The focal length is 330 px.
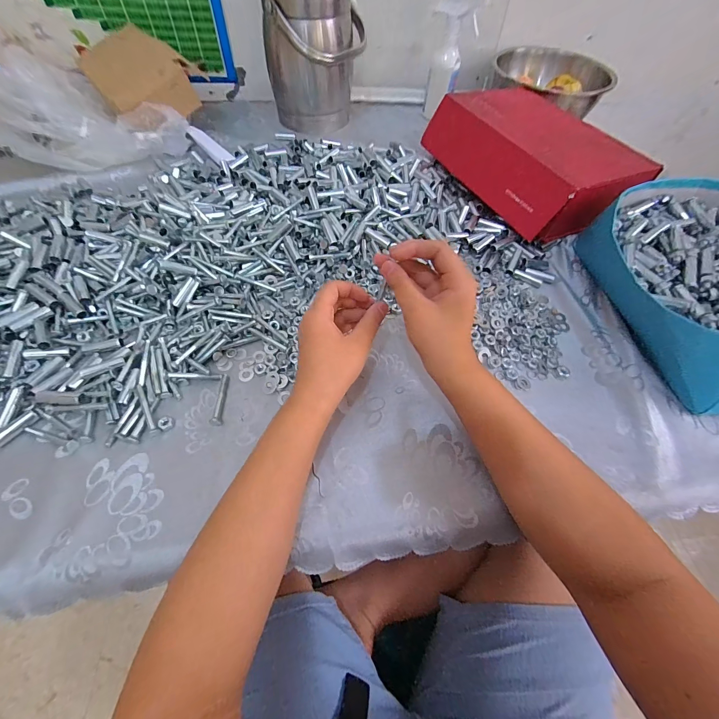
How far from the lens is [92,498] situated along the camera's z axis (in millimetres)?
290

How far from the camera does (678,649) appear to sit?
20.4cm

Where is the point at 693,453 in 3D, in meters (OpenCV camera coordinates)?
(0.336, 0.095, 0.331)

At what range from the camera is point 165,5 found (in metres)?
0.614

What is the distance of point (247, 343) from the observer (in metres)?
0.383

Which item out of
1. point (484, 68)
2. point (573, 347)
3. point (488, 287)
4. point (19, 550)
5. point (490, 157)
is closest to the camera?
point (19, 550)

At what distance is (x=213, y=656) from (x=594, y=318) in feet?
1.666

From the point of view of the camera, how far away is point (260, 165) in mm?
549

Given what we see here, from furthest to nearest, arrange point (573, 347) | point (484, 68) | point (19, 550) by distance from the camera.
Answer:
1. point (484, 68)
2. point (573, 347)
3. point (19, 550)

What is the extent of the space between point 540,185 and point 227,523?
531mm

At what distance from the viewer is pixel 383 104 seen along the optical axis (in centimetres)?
74.1

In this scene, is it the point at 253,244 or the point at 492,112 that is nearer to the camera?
the point at 253,244

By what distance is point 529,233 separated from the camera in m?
0.469

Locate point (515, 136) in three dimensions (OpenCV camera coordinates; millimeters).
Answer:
(227, -325, 479)

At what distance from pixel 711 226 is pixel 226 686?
0.670m

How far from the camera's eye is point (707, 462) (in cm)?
32.7

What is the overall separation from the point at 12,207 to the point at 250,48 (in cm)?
55.0

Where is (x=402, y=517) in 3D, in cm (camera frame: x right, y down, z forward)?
(3.8, 14.0, 29.2)

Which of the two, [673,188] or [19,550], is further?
[673,188]

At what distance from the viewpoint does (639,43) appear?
79.6 centimetres

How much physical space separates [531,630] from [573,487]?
0.248 m

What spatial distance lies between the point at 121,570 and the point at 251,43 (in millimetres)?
928

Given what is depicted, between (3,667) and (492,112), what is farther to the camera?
(3,667)
